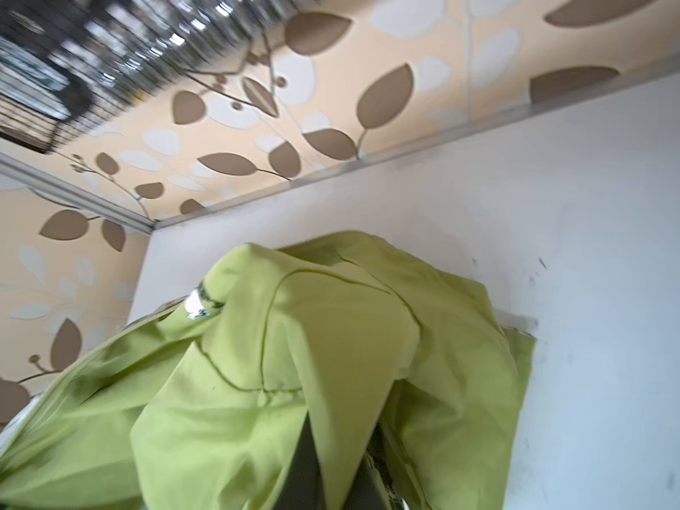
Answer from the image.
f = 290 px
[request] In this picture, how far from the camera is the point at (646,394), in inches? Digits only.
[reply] 11.0
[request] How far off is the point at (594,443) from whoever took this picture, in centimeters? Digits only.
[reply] 28.5
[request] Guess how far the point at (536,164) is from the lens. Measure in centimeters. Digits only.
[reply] 38.4
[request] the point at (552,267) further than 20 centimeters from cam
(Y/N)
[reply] Y.
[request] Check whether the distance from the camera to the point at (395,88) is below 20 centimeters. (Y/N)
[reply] N.
